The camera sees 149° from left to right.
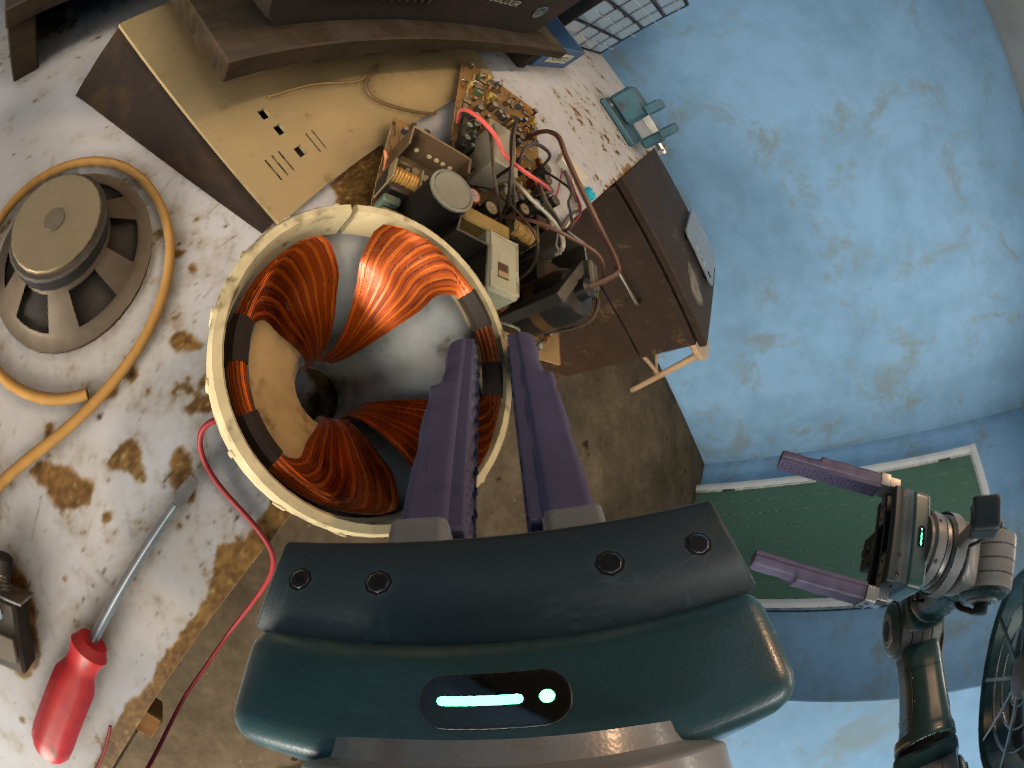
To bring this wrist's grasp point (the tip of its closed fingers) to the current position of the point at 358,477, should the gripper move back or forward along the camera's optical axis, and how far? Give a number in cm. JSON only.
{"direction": "back", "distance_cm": 3.8}

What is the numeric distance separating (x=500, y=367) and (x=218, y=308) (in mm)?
111

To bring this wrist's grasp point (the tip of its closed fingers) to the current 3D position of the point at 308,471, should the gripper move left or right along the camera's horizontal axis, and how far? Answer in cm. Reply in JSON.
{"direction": "left", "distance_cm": 6.0}

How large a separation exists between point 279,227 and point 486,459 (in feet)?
0.370

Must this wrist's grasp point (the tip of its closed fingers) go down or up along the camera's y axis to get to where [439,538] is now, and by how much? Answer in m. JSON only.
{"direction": "down", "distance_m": 0.043}

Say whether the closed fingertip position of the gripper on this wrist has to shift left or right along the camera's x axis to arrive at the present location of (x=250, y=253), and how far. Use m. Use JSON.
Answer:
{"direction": "left", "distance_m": 0.071}

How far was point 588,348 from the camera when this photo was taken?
96.4 cm

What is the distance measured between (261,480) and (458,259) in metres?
0.114

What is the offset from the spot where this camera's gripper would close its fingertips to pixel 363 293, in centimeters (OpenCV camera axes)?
(-5.0, -2.3, -2.4)

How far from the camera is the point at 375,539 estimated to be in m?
0.912

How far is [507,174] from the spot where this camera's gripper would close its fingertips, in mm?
190

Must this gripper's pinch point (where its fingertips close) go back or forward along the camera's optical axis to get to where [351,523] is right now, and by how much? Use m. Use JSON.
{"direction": "back", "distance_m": 0.062}

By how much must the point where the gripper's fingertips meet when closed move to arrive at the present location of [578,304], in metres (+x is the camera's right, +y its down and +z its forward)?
(0.055, -0.043, 0.099)

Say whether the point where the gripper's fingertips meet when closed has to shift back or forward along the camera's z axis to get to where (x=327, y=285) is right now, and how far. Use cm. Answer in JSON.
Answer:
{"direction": "back", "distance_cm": 3.1}

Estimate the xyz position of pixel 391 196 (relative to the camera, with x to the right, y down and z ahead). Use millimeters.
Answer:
(-75, -116, 215)

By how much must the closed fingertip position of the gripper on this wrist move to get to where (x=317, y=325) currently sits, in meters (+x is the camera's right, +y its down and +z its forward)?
(-0.070, -0.010, -0.025)

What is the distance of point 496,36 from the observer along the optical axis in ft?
0.918

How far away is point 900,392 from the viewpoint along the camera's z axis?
4.888 ft

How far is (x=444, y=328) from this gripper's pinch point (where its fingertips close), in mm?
25

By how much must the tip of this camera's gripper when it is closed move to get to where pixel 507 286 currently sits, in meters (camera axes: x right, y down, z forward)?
(0.005, -0.048, 0.070)
